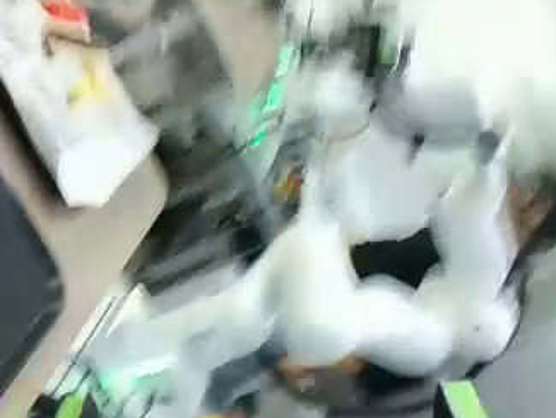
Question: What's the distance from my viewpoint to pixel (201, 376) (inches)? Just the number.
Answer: 41.2

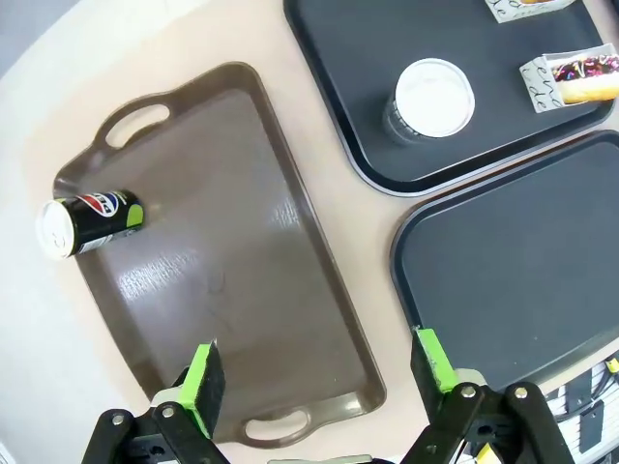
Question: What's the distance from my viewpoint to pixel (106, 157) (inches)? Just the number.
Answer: 13.6

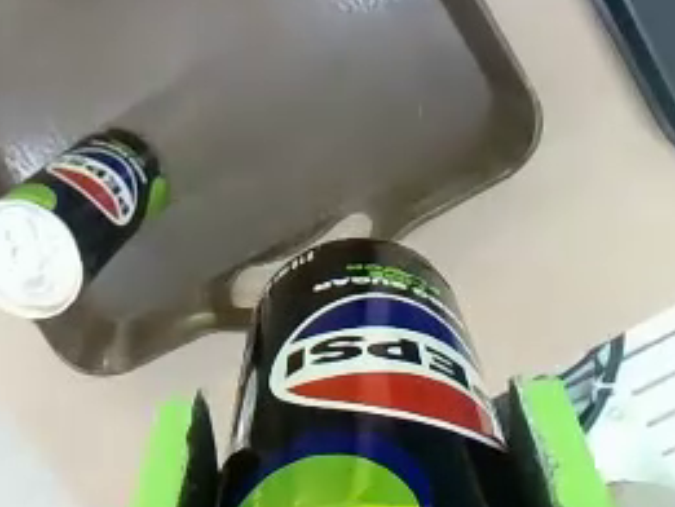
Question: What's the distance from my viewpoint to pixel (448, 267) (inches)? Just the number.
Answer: 18.7

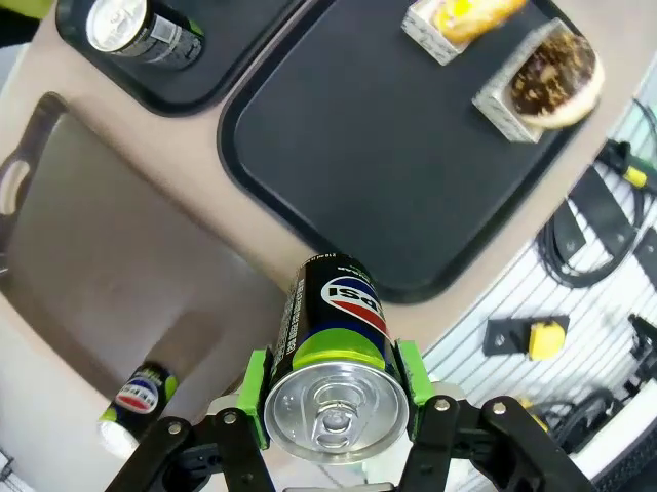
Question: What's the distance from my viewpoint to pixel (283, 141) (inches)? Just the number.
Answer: 12.7

